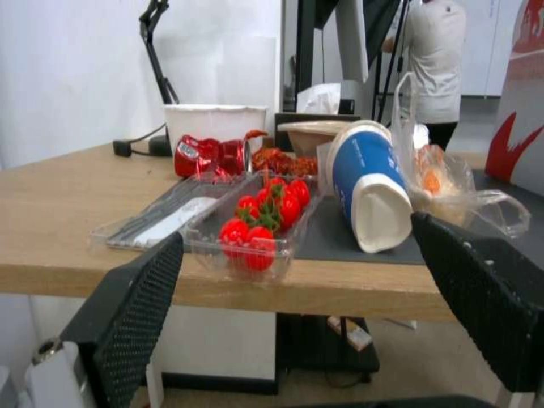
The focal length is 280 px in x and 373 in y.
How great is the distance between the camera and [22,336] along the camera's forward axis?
0.940 m

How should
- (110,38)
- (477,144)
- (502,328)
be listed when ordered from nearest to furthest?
(502,328)
(110,38)
(477,144)

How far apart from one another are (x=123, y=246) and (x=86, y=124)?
2.526 feet

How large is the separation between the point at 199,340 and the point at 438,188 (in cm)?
92.9

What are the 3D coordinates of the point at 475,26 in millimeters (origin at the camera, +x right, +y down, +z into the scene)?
(1708, -1181, 2334)

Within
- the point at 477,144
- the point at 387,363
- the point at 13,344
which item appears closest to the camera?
the point at 13,344

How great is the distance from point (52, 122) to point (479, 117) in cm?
342.3

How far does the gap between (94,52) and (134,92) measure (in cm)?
13.5

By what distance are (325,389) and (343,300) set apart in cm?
99.1

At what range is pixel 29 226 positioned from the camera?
0.291 m

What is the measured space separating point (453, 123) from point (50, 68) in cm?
221.0

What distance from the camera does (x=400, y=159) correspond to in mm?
287

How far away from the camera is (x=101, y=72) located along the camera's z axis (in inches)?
31.64

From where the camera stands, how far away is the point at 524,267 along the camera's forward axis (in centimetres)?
7.6

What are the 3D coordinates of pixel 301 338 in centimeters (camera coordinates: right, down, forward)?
(11.3, 41.1, 118.1)

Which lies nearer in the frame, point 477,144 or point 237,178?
point 237,178

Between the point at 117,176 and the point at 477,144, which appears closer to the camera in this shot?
the point at 117,176

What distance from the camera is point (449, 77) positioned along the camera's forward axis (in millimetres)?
1839

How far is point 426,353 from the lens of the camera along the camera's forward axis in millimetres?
1256

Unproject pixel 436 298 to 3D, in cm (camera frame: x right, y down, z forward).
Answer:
(12.4, 5.1, 21.2)

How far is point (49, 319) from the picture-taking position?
1.006m

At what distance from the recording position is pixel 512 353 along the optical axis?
0.070 metres
